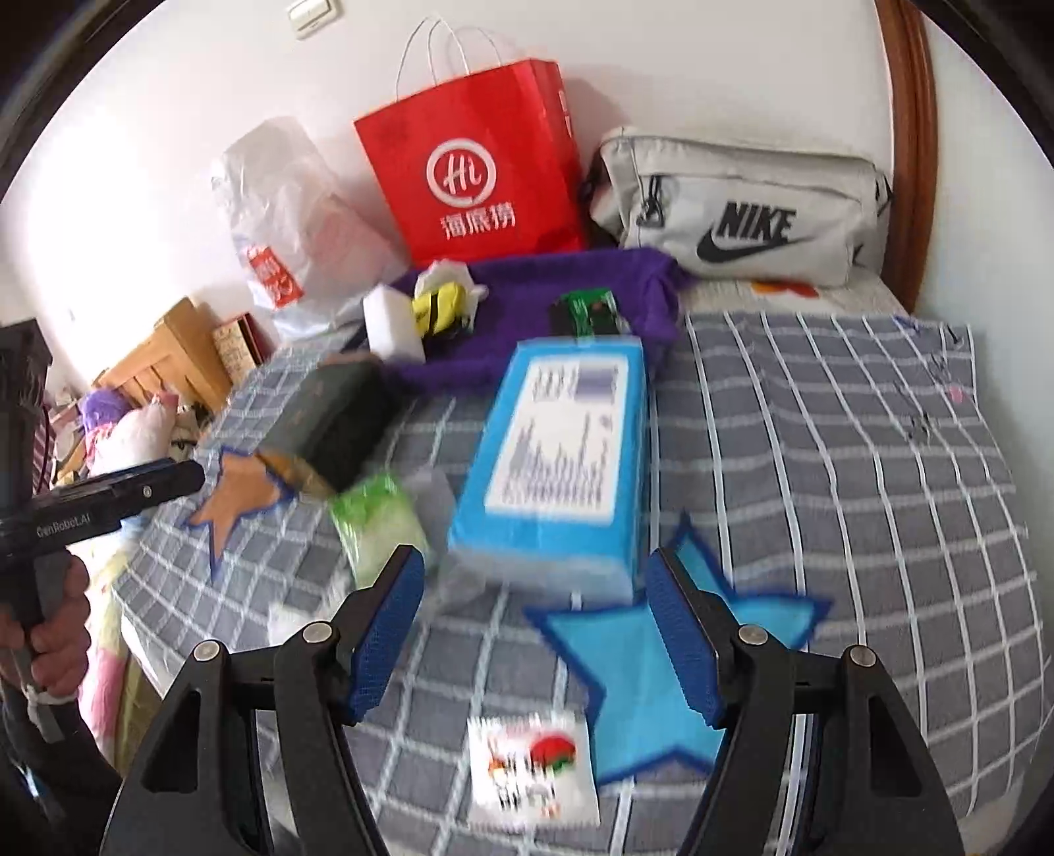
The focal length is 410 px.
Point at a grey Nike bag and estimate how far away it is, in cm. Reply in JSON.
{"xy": [733, 209], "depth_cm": 33.0}
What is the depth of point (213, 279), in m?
0.671
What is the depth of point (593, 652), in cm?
18.9
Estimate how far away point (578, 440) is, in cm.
21.3
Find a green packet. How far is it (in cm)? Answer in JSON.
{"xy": [375, 518], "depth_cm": 24.7}
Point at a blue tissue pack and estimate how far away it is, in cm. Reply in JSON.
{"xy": [547, 515], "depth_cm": 18.9}
